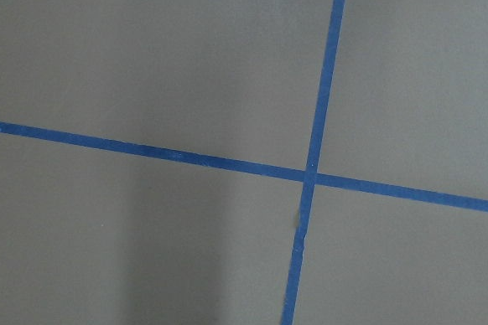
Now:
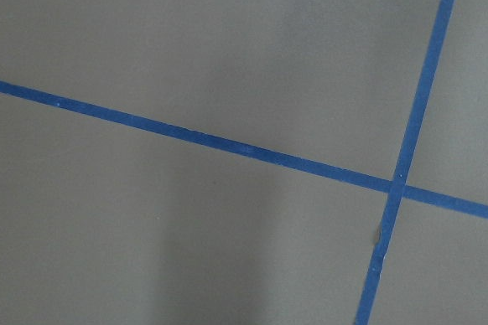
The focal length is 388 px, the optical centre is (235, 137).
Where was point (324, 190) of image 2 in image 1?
[247, 185]
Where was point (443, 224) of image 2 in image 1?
[352, 204]
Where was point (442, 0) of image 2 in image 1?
[333, 10]
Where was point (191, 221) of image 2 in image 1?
[132, 224]
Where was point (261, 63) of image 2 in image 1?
[182, 77]
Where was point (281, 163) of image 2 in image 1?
[208, 164]
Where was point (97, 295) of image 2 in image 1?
[52, 301]
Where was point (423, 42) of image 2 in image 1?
[321, 48]
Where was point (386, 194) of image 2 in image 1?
[302, 183]
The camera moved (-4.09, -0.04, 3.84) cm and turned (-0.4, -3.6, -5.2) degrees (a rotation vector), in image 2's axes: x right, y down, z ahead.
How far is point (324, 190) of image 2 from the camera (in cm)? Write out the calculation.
In image 1: (247, 185)
Lens distortion: small
Corrected for the turn = (247, 185) rotated by (0.4, 3.6, 5.2) degrees = (267, 184)
Shift in x = 267 − 324 = -57 px
Pixels from centre = 267 − 235 = 32 px
Depth = (focal length × move right − pixels from centre × move ahead) ÷ shift = (388 × (-4.09) − 32 × 3.84) ÷ (-57) = (-1586.92 − 122.88) ÷ (-57) = -1709.8 ÷ (-57) = 30.0 cm
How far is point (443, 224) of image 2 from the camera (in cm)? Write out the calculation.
In image 1: (352, 204)
Lens distortion: small
Corrected for the turn = (352, 204) rotated by (0.4, 3.6, 5.2) degrees = (372, 214)
Shift in x = 372 − 443 = -71 px
Pixels from centre = 372 − 235 = 137 px
Depth = (focal length × move right − pixels from centre × move ahead) ÷ shift = (388 × (-4.09) − 137 × 3.84) ÷ (-71) = (-1586.92 − 526.08) ÷ (-71) = -2113 ÷ (-71) = 29.8 cm
